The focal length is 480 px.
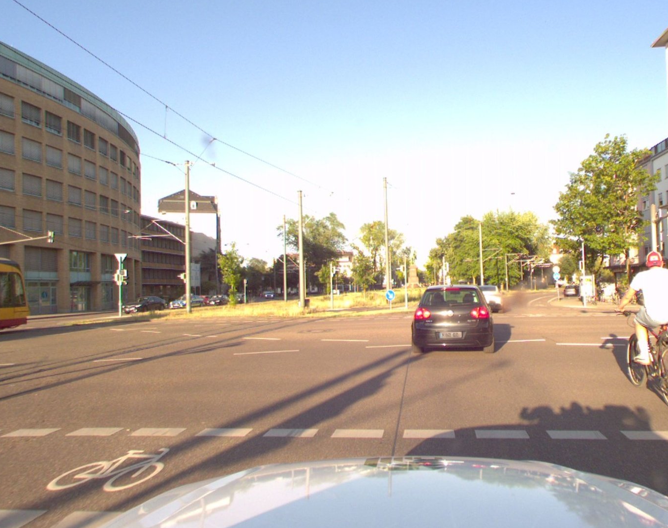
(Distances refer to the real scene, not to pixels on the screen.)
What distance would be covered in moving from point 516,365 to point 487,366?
0.52m

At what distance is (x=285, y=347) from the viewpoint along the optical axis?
39.9 ft

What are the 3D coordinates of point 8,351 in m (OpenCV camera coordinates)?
(-8.72, 2.37, 14.36)

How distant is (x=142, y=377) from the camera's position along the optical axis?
8.93m

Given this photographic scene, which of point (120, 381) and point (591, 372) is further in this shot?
point (120, 381)

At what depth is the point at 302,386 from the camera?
7188 millimetres

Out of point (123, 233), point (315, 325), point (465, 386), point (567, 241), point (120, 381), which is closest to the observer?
point (465, 386)

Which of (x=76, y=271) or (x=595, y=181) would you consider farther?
(x=76, y=271)

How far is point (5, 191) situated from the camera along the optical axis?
49.5 metres

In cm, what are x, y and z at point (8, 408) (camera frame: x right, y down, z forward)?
(-423, 190, 694)

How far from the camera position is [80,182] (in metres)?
58.8

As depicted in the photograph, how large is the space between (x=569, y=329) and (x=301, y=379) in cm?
936

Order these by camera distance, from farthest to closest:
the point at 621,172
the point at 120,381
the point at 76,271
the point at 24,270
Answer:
1. the point at 76,271
2. the point at 621,172
3. the point at 24,270
4. the point at 120,381

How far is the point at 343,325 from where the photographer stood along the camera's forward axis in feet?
59.9

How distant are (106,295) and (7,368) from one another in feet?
189

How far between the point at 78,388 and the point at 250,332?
9.13 m

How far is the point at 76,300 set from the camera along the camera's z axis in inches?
2290

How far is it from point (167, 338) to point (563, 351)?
1230 cm

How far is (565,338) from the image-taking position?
37.2 feet

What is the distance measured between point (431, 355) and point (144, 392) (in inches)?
206

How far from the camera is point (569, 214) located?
47209 millimetres

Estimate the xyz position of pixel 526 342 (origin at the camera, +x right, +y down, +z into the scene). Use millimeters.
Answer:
(4654, 1862, 10815)
